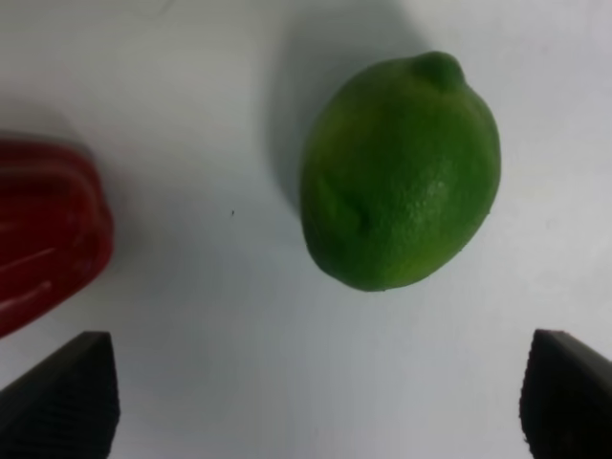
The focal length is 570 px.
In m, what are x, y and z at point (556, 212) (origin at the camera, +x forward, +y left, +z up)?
(0.225, -0.097, 0.008)

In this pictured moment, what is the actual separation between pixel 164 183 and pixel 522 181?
5.56 inches

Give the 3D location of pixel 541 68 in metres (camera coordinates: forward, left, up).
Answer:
(0.203, -0.083, 0.057)

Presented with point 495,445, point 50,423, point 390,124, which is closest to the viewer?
point 50,423

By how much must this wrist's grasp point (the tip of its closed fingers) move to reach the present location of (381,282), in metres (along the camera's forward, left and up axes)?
(0.070, -0.021, 0.014)

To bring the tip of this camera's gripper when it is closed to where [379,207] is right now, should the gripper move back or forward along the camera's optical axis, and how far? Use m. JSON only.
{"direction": "forward", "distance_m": 0.049}

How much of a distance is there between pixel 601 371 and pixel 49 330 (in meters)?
0.241

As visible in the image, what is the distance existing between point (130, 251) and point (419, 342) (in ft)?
0.436

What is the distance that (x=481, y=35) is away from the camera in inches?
7.86

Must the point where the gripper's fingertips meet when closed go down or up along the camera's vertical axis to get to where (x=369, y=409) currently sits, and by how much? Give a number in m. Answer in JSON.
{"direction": "down", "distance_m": 0.053}

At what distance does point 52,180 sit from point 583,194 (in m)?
0.199

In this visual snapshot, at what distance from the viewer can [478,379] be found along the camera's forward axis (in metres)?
0.263

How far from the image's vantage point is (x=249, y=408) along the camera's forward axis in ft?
0.922

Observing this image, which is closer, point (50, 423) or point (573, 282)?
point (50, 423)

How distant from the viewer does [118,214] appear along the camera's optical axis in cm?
24.4

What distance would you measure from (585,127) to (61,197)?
0.191 metres

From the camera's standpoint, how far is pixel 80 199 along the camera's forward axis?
0.216 metres

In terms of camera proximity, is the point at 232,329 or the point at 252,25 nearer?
the point at 252,25

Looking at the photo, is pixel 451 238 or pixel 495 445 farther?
pixel 495 445

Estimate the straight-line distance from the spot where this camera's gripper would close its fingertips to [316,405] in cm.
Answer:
16.6

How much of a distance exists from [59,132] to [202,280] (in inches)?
3.31

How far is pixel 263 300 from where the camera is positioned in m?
0.258

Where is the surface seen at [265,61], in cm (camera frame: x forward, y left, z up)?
(21.5, 1.4, 6.4)

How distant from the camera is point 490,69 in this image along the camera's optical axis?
0.668 ft

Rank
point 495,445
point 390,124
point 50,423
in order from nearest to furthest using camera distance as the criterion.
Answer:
point 50,423 < point 390,124 < point 495,445

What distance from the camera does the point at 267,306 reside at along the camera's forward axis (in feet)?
0.848

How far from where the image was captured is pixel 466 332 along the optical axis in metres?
0.250
